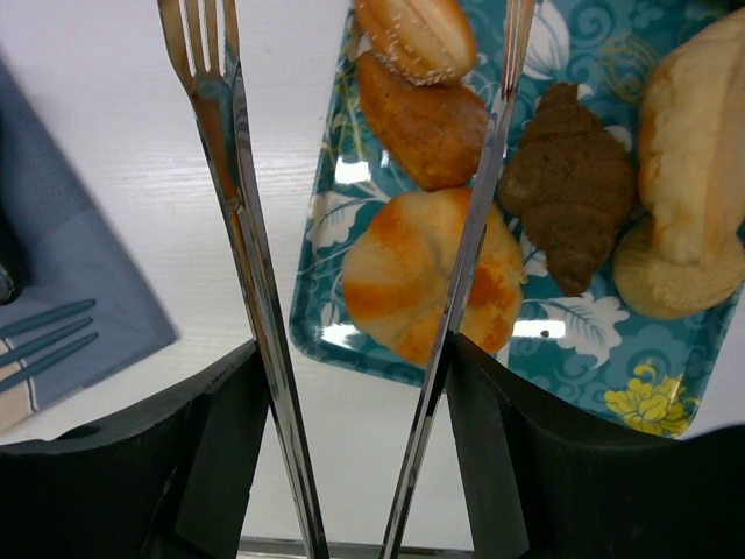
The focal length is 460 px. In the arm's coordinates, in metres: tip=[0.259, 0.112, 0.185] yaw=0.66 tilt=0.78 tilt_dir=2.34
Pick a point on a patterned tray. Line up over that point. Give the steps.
Patterned tray: at (632, 369)
Going straight down, the gripper lands at: (386, 298)
Error right in the image ~ 0.154 m
Error up in the image ~ -0.053 m
Image right, in the arm's axes = (cos(yaw), sin(yaw)) = (cos(0.66), sin(0.66)) = (0.790, 0.613)
Image up, in the arm's axes = (-sin(yaw), cos(yaw)) = (-0.613, 0.790)
Move = error right * image right + error up * image up = 0.154 * (0.790, 0.613) + (-0.053) * (-0.613, 0.790) = (0.154, 0.053) m
Goal = tip + move = (0.259, 0.112) + (0.154, 0.053) = (0.413, 0.165) m
Distance to move = sqrt(0.154**2 + 0.053**2) = 0.163 m
Already lined up (within 0.02 m)? 0.163 >= 0.02, so no
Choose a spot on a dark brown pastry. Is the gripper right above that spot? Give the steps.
Dark brown pastry: at (567, 179)
Going straight down, the gripper lands at: (386, 298)
Error right in the image ~ 0.093 m
Error up in the image ~ 0.062 m
Image right, in the arm's axes = (cos(yaw), sin(yaw)) = (cos(0.66), sin(0.66)) = (0.790, 0.613)
Image up, in the arm's axes = (-sin(yaw), cos(yaw)) = (-0.613, 0.790)
Move = error right * image right + error up * image up = 0.093 * (0.790, 0.613) + 0.062 * (-0.613, 0.790) = (0.035, 0.106) m
Goal = tip + move = (0.259, 0.112) + (0.035, 0.106) = (0.294, 0.218) m
Distance to move = sqrt(0.035**2 + 0.106**2) = 0.112 m
Lined up (within 0.02 m)? 0.112 >= 0.02, so no
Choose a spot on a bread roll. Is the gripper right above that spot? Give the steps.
Bread roll: at (692, 139)
Going straight down, the gripper lands at: (386, 298)
Error right in the image ~ 0.141 m
Error up in the image ~ 0.076 m
Image right, in the arm's axes = (cos(yaw), sin(yaw)) = (cos(0.66), sin(0.66)) = (0.790, 0.613)
Image up, in the arm's axes = (-sin(yaw), cos(yaw)) = (-0.613, 0.790)
Move = error right * image right + error up * image up = 0.141 * (0.790, 0.613) + 0.076 * (-0.613, 0.790) = (0.065, 0.146) m
Goal = tip + move = (0.259, 0.112) + (0.065, 0.146) = (0.324, 0.258) m
Distance to move = sqrt(0.065**2 + 0.146**2) = 0.160 m
Lined up (within 0.02 m)? 0.160 >= 0.02, so no
